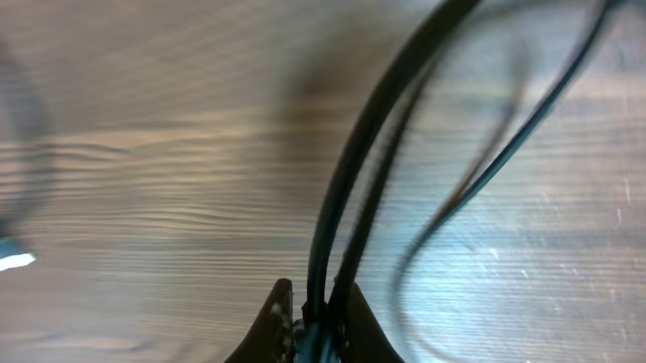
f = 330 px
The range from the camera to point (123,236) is 0.20 meters.
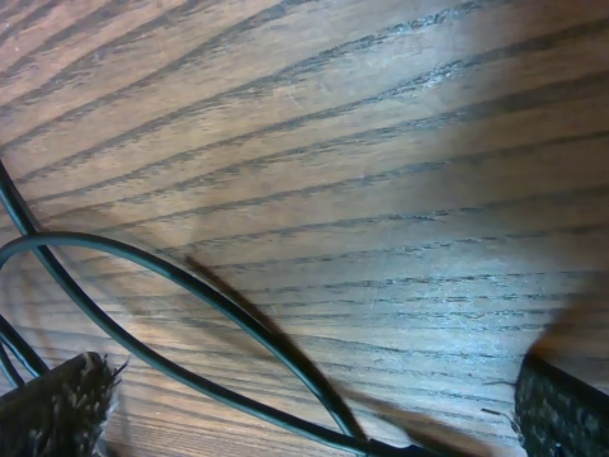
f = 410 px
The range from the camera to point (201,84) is 0.09 meters.
